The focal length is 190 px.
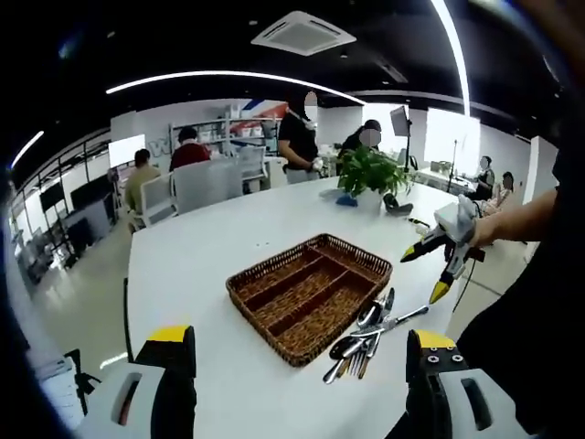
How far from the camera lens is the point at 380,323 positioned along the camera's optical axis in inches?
14.25

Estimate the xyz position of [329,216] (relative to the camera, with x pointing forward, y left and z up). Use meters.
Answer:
(0.880, -0.121, 0.094)

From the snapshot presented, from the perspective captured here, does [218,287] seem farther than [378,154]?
No

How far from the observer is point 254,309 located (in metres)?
0.396

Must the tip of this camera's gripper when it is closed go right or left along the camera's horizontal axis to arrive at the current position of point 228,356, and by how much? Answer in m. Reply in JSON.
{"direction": "left", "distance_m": 0.139}

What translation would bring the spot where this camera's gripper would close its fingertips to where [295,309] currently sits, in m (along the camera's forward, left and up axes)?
(0.235, 0.012, -0.092)

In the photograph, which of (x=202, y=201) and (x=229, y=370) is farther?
(x=202, y=201)

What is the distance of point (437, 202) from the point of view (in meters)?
1.188

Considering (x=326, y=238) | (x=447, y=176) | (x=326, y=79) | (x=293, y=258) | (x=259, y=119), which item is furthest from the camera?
(x=259, y=119)

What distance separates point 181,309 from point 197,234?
40.6 centimetres

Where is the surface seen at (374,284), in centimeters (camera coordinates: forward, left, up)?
(41.8, -16.5, -11.2)

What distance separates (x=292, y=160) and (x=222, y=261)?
1180mm

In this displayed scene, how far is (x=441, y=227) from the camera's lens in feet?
0.976

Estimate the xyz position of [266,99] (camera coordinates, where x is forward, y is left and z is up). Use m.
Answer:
(4.999, 1.190, 4.445)

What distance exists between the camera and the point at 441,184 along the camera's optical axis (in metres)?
2.719

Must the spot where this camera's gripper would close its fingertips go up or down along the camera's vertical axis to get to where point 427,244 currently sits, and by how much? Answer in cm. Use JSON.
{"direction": "up", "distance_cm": 3.3}

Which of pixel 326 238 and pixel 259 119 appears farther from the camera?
pixel 259 119

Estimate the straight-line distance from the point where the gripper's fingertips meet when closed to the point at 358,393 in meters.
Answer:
0.256

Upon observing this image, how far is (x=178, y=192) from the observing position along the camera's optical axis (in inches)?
40.20

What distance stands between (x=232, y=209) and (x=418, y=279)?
884 mm

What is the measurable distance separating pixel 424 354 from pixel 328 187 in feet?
4.328

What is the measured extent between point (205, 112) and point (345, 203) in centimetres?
535.6

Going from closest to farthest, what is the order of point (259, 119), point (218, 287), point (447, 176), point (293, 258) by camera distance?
point (218, 287)
point (293, 258)
point (447, 176)
point (259, 119)

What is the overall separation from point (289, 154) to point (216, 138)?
4.433 meters

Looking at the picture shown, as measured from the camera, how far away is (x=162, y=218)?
5.384ft

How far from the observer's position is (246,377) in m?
0.259

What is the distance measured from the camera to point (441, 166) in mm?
3149
